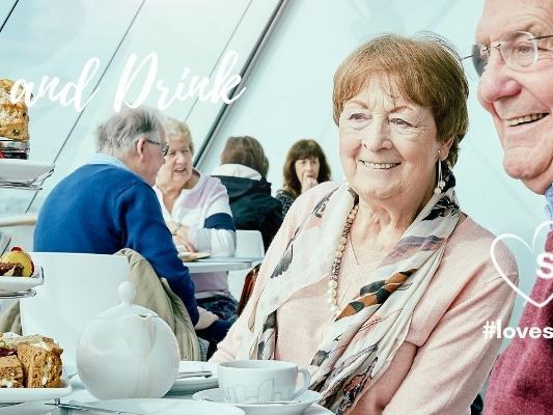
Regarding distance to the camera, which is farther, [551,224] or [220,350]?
[220,350]

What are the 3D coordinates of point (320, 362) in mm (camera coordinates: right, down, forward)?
(85, 303, 1947)

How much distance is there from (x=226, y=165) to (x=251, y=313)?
393cm

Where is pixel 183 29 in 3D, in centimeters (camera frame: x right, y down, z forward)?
(-80, -153, 860)

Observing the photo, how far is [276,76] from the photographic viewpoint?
948 centimetres

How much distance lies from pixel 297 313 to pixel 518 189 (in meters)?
5.90

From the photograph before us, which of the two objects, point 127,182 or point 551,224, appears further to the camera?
point 127,182

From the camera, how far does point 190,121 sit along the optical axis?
9605 mm

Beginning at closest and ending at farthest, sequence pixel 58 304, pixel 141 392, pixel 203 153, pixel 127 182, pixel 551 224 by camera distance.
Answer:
1. pixel 551 224
2. pixel 141 392
3. pixel 58 304
4. pixel 127 182
5. pixel 203 153

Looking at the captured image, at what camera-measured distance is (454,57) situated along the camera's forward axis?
2063mm

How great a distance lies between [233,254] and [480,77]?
3594 mm

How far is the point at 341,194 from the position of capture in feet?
7.42

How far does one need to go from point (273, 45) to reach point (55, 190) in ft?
20.2

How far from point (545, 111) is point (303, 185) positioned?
18.3 ft

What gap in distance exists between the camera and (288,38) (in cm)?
944

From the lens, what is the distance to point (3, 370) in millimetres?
1409

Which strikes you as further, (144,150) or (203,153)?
(203,153)

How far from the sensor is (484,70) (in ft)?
4.36

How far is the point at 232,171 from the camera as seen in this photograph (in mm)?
6064

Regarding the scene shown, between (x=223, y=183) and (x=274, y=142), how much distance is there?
3.68 metres

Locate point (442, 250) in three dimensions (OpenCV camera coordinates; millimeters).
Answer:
(331, 86, 1983)

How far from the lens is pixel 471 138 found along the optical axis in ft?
26.1

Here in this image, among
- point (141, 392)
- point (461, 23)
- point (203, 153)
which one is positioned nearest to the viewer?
point (141, 392)
